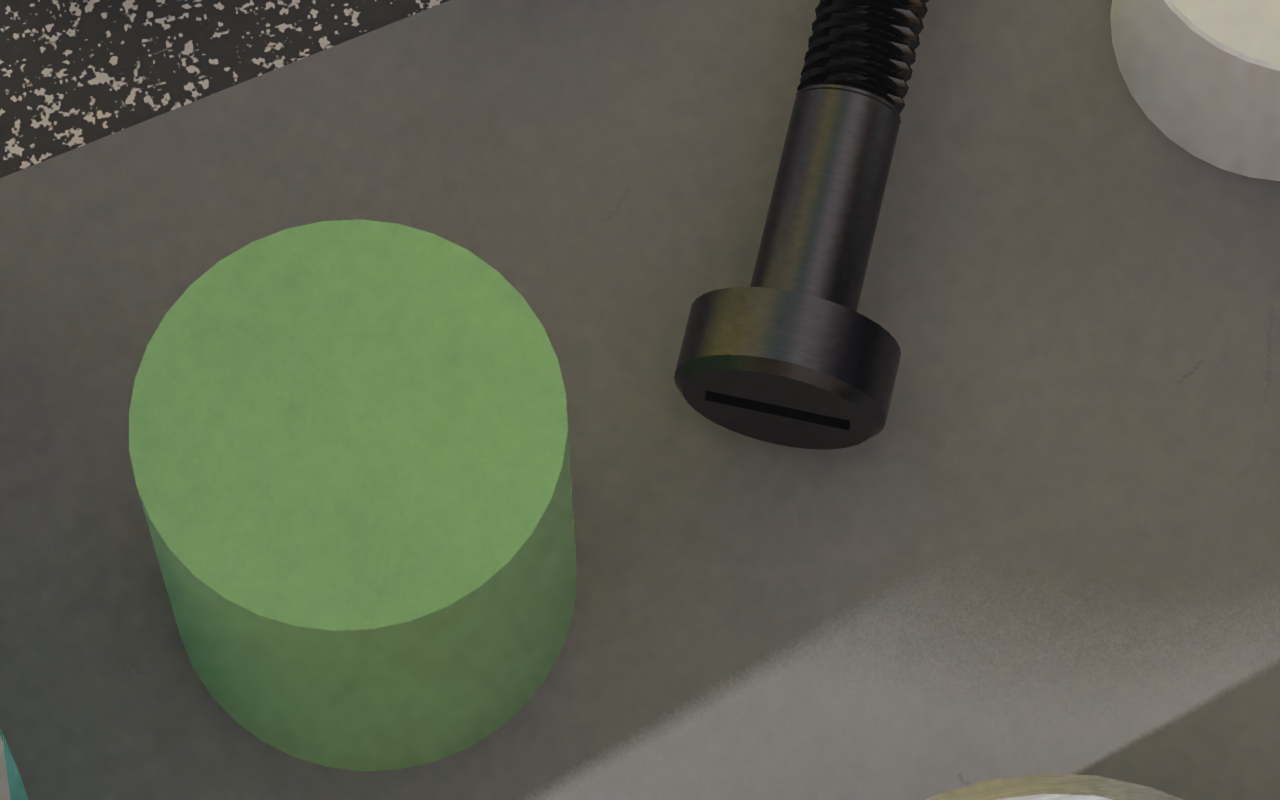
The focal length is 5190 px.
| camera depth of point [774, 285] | 73 centimeters |
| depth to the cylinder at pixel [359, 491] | 67 centimeters |
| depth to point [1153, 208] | 75 centimeters |
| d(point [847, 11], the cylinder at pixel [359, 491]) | 12 centimeters |
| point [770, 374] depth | 71 centimeters |
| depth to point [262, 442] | 68 centimeters |
